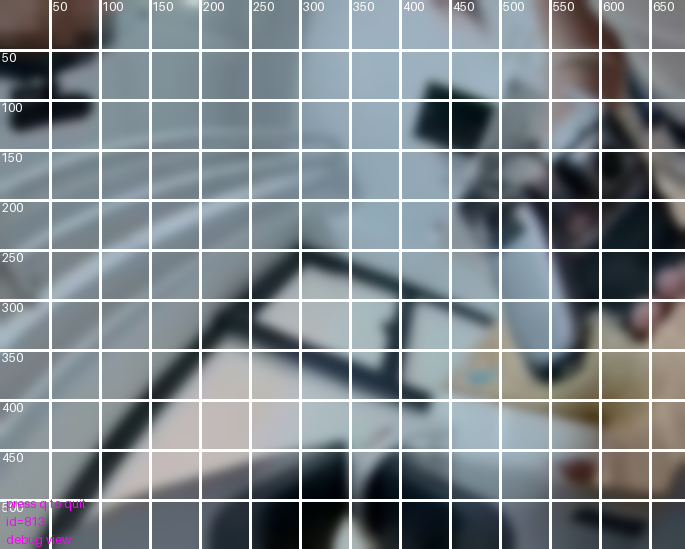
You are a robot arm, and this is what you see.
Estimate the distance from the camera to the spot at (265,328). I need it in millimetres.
1104 millimetres
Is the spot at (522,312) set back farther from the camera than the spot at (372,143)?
no
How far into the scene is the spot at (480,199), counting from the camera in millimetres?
140 millimetres
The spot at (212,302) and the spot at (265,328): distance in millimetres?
279 millimetres
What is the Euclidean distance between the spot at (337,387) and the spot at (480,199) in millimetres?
1009 millimetres
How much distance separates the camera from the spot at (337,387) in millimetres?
984 millimetres
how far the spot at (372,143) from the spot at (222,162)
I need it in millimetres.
1329 millimetres
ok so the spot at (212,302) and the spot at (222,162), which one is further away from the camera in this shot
the spot at (222,162)
